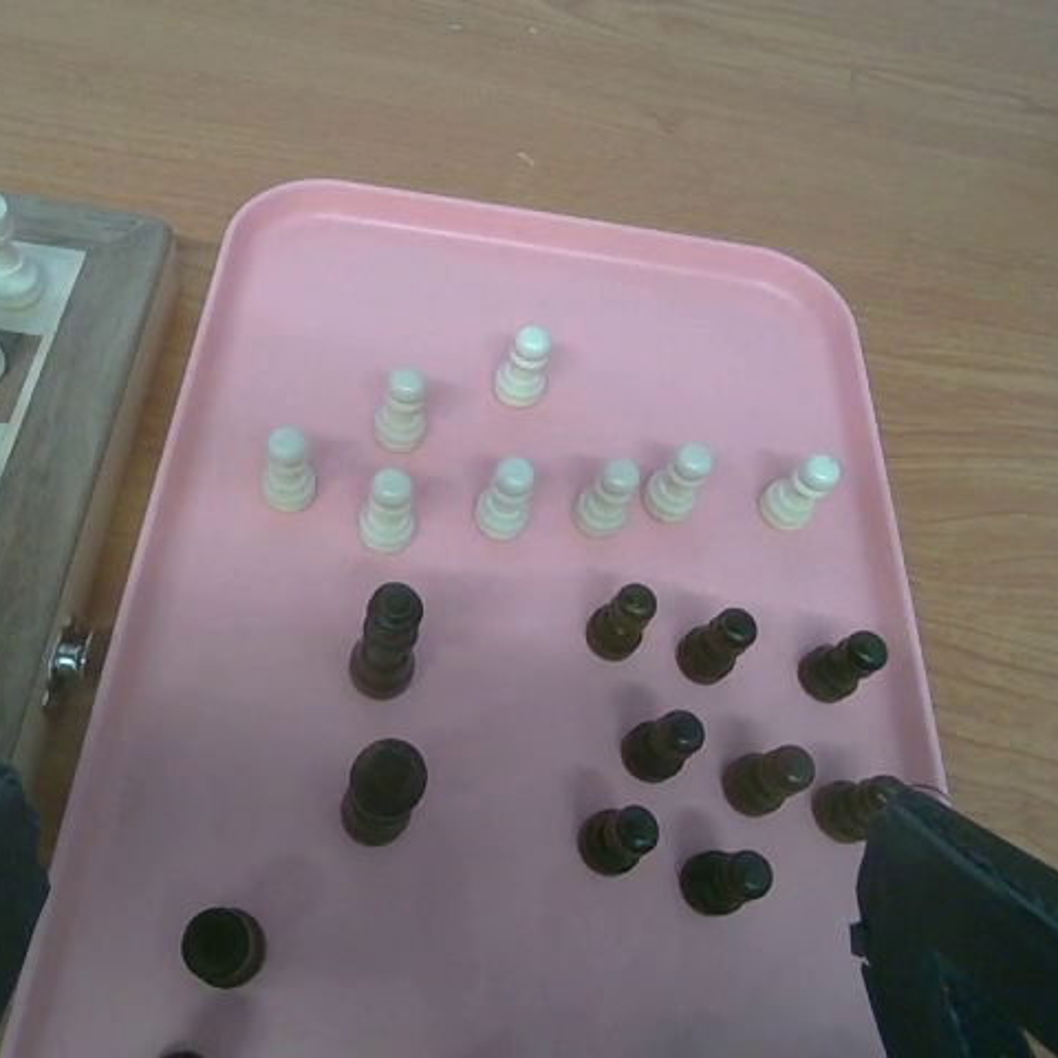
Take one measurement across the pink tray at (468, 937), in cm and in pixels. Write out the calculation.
True size ≈ 22.0 cm
Opposite edges: (121, 610), (935, 739)
Size in pixels = √((935 − 121)² + (739 − 610)²) = 824 px
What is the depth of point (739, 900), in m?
0.200
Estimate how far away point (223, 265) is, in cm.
27.8
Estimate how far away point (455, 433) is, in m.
0.273
